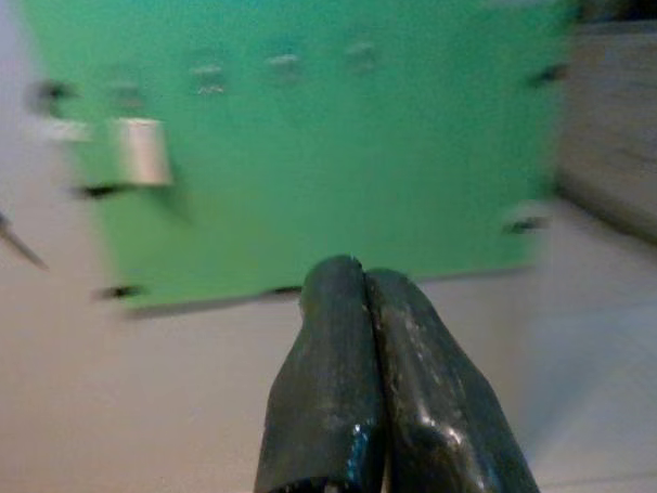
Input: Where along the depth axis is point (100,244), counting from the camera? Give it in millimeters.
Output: Roughly 564 mm from the viewpoint.
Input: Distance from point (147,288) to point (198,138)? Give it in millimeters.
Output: approx 229 mm
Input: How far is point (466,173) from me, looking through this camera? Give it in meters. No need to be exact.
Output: 0.56 m from the camera.
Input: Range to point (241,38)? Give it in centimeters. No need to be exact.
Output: Point (241,38) sits about 47 cm away.
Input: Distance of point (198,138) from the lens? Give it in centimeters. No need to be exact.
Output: It's 51 cm away.
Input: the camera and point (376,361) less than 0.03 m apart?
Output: no
